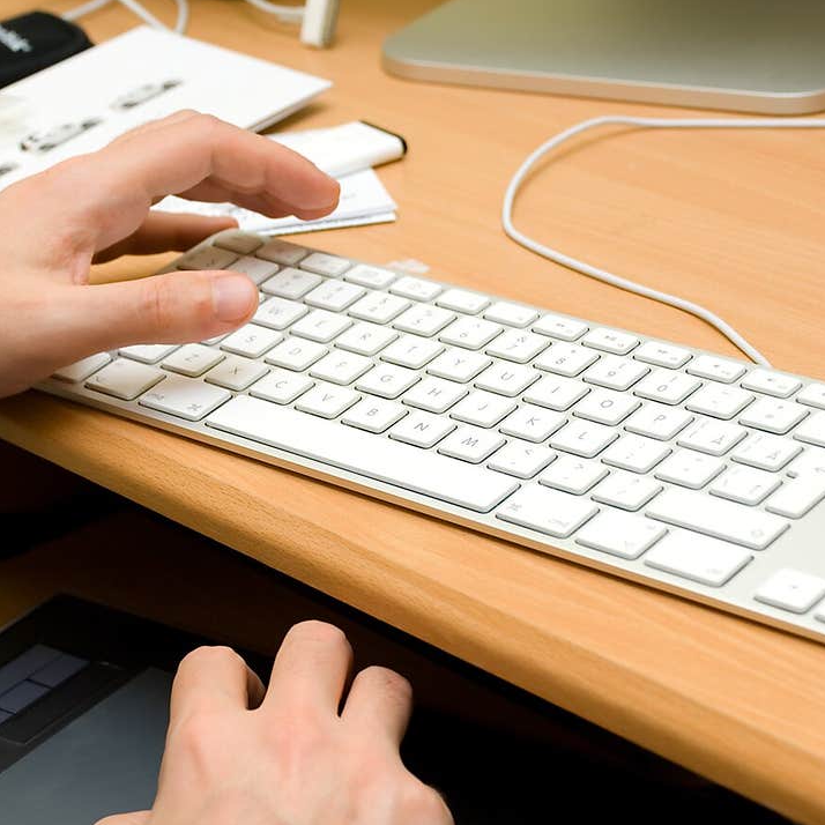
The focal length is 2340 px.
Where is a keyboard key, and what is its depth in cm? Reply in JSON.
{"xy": [365, 454], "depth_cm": 64.9}
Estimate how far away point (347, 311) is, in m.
0.713
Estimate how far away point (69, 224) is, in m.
0.723
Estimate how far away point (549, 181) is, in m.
0.812
